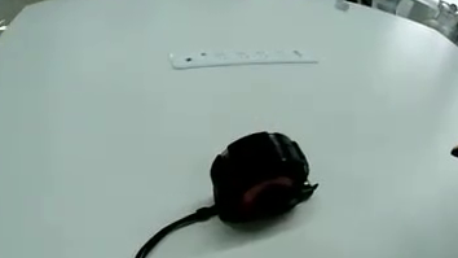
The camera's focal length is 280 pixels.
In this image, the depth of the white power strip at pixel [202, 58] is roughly 18.3 inches.
